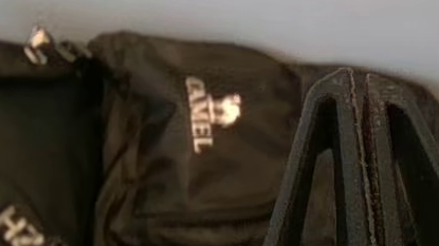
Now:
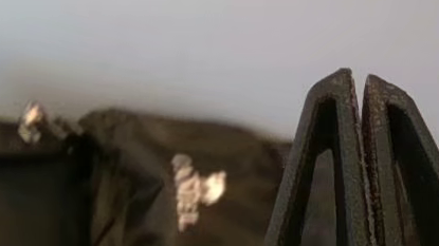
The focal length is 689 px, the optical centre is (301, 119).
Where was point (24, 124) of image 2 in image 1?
[30, 46]
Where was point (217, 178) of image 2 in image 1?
[232, 101]
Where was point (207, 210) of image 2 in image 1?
[223, 133]
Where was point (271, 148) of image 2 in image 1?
[288, 70]
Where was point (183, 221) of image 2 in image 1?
[198, 143]
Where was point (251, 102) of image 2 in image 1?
[266, 24]
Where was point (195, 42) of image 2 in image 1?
out of view
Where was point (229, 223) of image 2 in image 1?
[245, 146]
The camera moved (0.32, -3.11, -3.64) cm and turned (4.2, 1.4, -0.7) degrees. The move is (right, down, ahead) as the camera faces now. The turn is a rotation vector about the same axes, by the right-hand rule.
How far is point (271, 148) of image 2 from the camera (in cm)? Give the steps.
In image 1: (288, 70)
Lens distortion: small
With the camera's turn undone = (288, 70) rotated by (-4.2, -1.4, 0.7) degrees = (271, 120)
Shift in y = 120 − 148 = -28 px
Pixels from centre = 120 − 119 = 1 px
Depth = (focal length × move down − pixels from centre × move ahead) ÷ shift = (689 × (-3.11) − 1 × (-3.64)) ÷ (-28) = (-2142.79 − (-3.64)) ÷ (-28) = -2139.15 ÷ (-28) = 76.4 cm
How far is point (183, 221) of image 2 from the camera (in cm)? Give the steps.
In image 1: (198, 143)
Lens distortion: small
With the camera's turn undone = (198, 143) rotated by (-4.2, -1.4, 0.7) degrees = (180, 193)
Shift in y = 193 − 221 = -28 px
Pixels from centre = 193 − 119 = 74 px
Depth = (focal length × move down − pixels from centre × move ahead) ÷ shift = (689 × (-3.11) − 74 × (-3.64)) ÷ (-28) = (-2142.79 − (-269.36)) ÷ (-28) = -1873.43 ÷ (-28) = 66.9 cm
